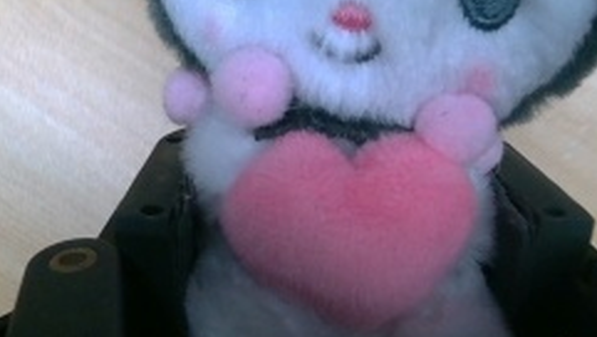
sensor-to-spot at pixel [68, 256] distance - 7 cm
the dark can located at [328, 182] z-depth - no dark can visible
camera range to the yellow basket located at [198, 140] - not in the image
